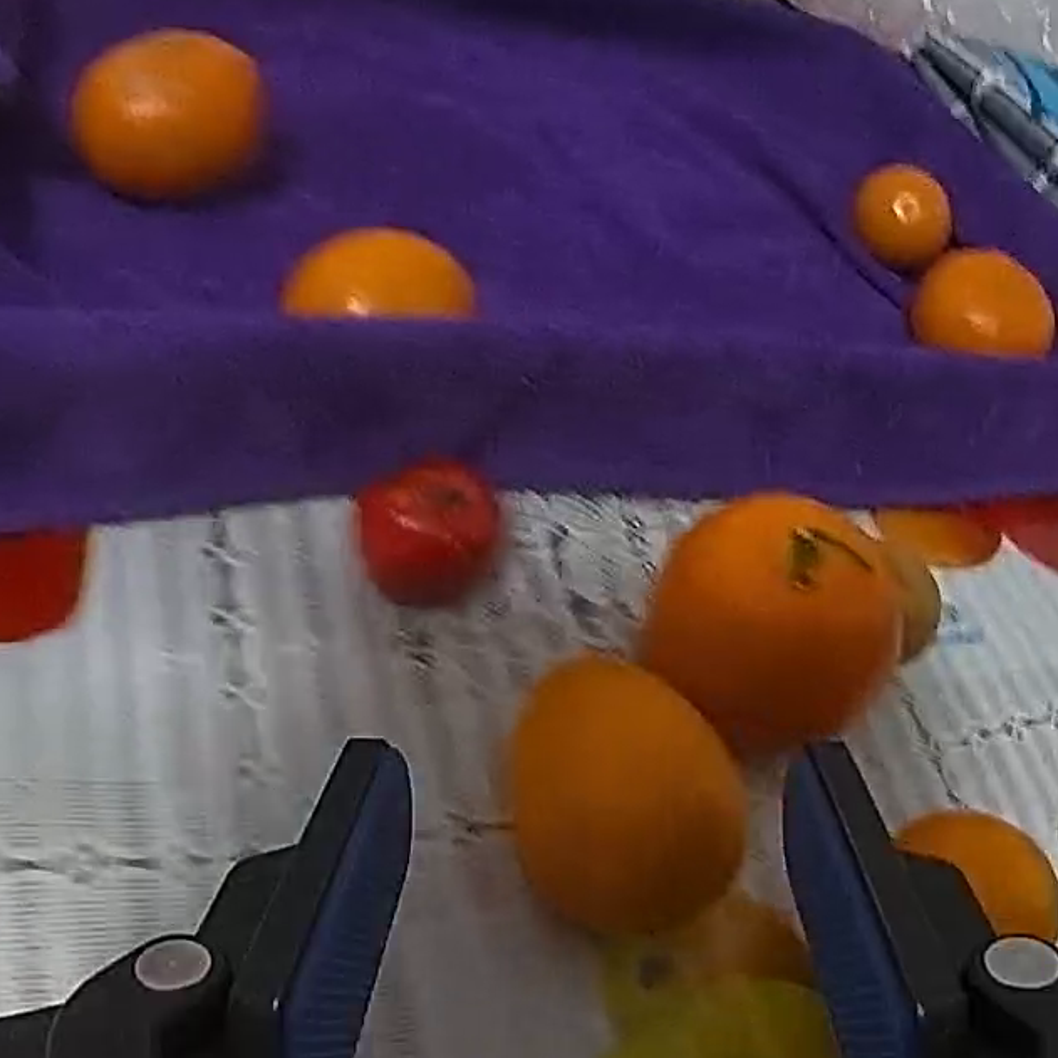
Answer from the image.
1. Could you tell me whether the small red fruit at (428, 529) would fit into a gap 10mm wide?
no
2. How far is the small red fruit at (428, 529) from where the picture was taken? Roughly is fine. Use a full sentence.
From the lens, the small red fruit at (428, 529) is about 16cm away.
